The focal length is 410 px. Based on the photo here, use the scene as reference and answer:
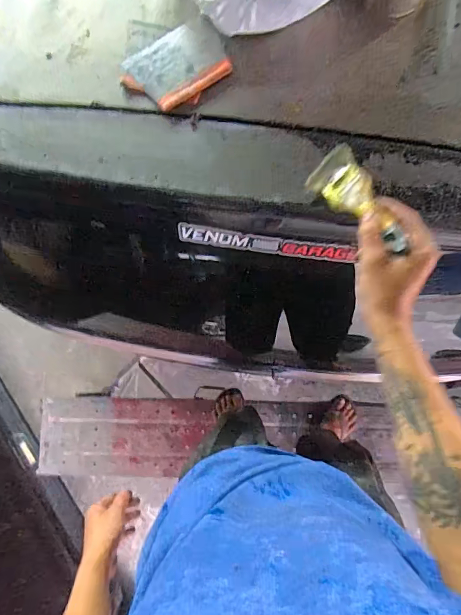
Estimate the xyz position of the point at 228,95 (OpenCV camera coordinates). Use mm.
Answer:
(-3, -305, 585)

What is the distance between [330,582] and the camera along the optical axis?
267 millimetres

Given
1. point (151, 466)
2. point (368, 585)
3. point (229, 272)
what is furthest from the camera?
point (229, 272)

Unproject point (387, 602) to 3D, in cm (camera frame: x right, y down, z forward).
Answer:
(9.0, 17.0, 23.4)

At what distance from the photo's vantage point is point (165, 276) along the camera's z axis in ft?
4.918

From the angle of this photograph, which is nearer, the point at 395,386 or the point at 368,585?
the point at 368,585

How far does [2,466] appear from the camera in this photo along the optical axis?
1874mm

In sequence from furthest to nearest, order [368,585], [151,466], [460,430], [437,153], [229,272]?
[229,272], [151,466], [437,153], [460,430], [368,585]

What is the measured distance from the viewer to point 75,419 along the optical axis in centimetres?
133.8

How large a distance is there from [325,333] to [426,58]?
36.29 inches

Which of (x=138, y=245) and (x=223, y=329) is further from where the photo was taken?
(x=223, y=329)

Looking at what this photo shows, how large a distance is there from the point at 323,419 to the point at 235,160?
994 mm

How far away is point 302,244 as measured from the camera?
64.5 centimetres

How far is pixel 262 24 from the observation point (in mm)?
556

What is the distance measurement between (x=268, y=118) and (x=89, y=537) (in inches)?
25.50

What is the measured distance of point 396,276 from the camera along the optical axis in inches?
16.23

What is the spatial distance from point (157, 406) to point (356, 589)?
113.7 centimetres

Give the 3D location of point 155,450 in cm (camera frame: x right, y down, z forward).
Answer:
(-24.7, 47.3, 134.6)

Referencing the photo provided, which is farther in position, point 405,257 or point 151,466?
point 151,466

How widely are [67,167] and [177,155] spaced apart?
0.535 ft

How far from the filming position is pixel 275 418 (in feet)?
4.382

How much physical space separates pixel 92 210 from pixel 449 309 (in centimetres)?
158.4

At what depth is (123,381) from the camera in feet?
5.509
